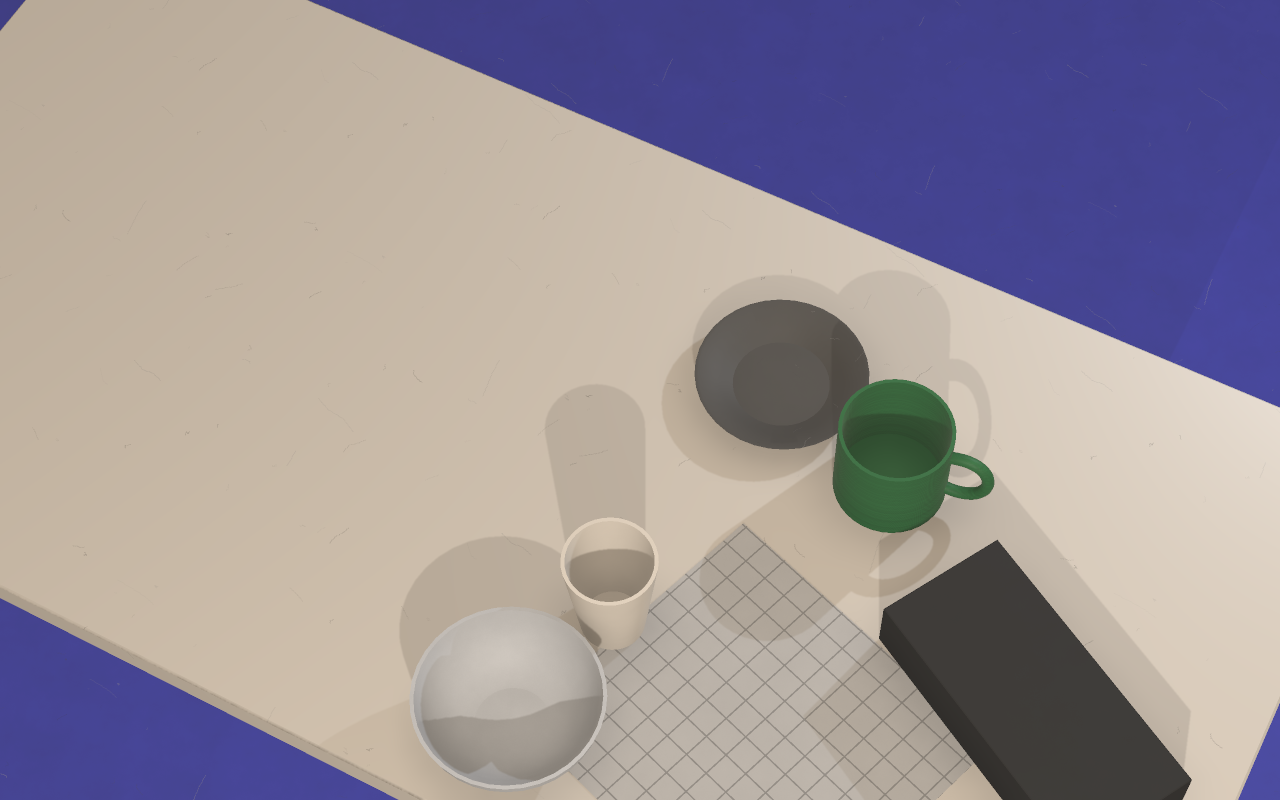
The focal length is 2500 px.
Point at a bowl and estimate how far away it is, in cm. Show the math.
Pixel: (508, 699)
Opposite edges: (410, 699), (606, 699)
Apparent size = 606 - 410 = 196 px
Physical size ~ 14.7 cm
Depth = focal length * physical size / apparent size = 2500 * 14.7 / 196 = 187.5 cm
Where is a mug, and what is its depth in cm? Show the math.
Pixel: (899, 457)
Opposite edges: (868, 385), (929, 519)
Apparent size = sqrt((929 - 868)**2 + (519 - 385)**2) = 147 px
Physical size ~ 11.7 cm
Depth = focal length * physical size / apparent size = 2500 * 11.7 / 147 = 199.0 cm
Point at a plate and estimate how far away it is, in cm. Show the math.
Pixel: (779, 373)
Opposite edges: (712, 329), (840, 412)
Apparent size = sqrt((840 - 712)**2 + (412 - 329)**2) = 153 px
Physical size ~ 12.8 cm
Depth = focal length * physical size / apparent size = 2500 * 12.8 / 153 = 209.2 cm
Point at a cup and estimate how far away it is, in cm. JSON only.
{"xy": [610, 576], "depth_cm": 195.0}
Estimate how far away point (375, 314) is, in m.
2.106
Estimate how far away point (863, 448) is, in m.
2.030
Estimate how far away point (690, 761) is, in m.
1.899
